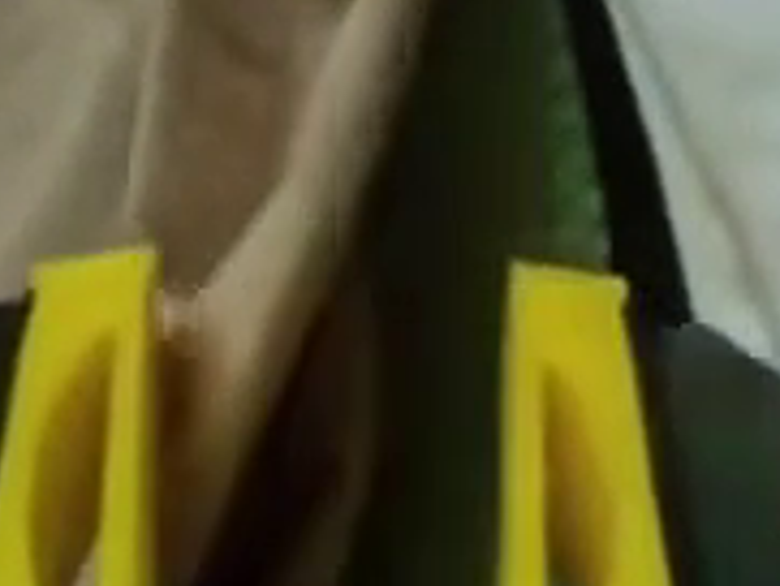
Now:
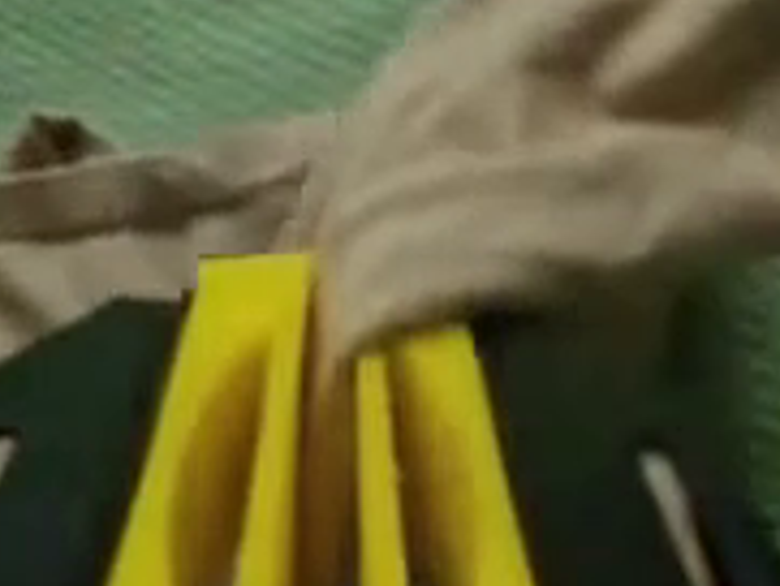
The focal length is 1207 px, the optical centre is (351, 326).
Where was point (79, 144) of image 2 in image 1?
out of view
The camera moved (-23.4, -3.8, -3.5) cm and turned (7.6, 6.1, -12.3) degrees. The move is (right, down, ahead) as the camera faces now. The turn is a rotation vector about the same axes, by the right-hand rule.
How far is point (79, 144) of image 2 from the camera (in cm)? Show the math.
Same point in image 1: out of view, so can't triangulate
Depth by eye ≈ 41.6 cm
